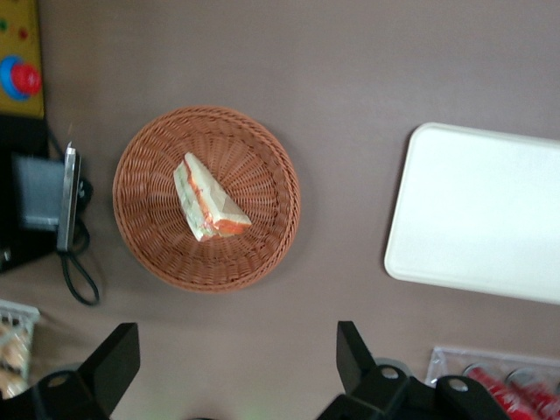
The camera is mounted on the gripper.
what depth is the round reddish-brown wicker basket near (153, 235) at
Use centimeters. About 57.1 centimeters from the camera.
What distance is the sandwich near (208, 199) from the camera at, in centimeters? The depth is 47.0 centimeters.
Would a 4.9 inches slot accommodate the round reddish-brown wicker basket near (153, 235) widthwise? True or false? false
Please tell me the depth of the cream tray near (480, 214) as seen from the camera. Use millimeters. About 573 millimeters from the camera.
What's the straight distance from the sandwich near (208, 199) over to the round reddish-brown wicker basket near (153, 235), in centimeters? Approximately 16.4 centimeters.
